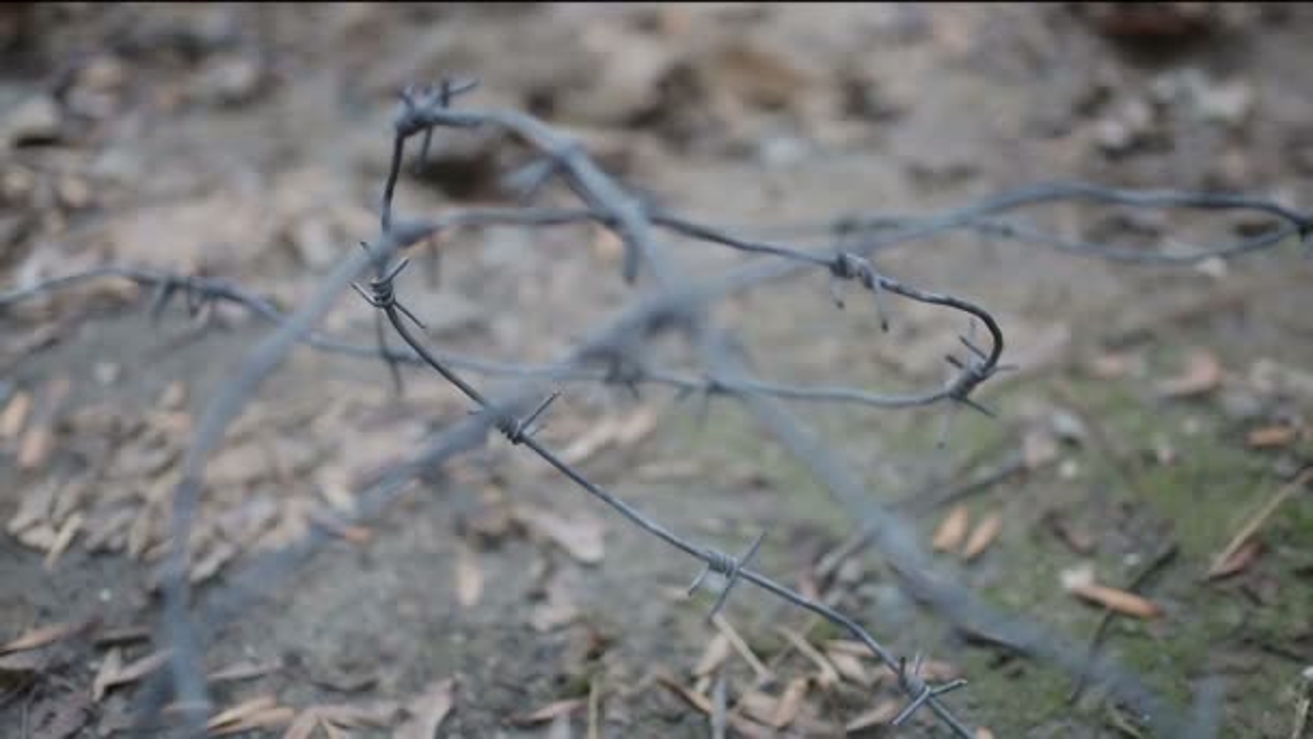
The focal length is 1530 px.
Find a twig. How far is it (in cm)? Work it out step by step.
Location: (1111, 614)
Opposite edges: (1067, 703), (1169, 543)
Span in pixels = sqrt((1169 - 1067)^2 + (703 - 543)^2) = 190 px
True span: about 7.5 cm
Depth = focal length * true span / span in pixels = 1530 * 7.5 / 190 = 60.4 cm
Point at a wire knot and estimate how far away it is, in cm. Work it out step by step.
Location: (726, 571)
Opposite edges: (707, 619), (761, 532)
Span in pixels = sqrt((761 - 707)^2 + (619 - 532)^2) = 102 px
True span: about 3.1 cm
Depth = focal length * true span / span in pixels = 1530 * 3.1 / 102 = 46.5 cm
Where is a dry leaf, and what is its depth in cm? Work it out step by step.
Location: (1117, 599)
Opposite edges: (1067, 588), (1160, 614)
Span in pixels = sqrt((1160 - 1067)^2 + (614 - 588)^2) = 97 px
True span: about 3.7 cm
Depth = focal length * true span / span in pixels = 1530 * 3.7 / 97 = 58.4 cm
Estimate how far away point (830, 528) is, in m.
0.63
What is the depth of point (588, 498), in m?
0.65
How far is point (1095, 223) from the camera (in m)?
0.78
